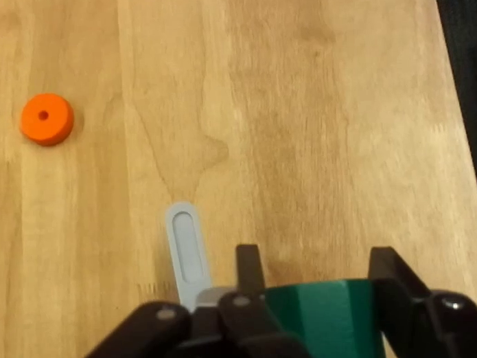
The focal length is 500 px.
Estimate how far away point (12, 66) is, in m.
0.37
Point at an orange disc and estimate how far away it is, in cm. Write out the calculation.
Location: (47, 118)
Edges: (21, 110), (73, 128)
Size in pixels = √((73 - 21)² + (128 - 110)²) = 55 px
Real size ≈ 3.9 cm
Depth = focal length · real size / size in pixels = 500 · 3.9 / 55 = 35.5 cm
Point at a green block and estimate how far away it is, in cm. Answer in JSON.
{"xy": [331, 327], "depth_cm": 15.0}
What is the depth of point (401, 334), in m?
0.14
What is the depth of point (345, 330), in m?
0.15
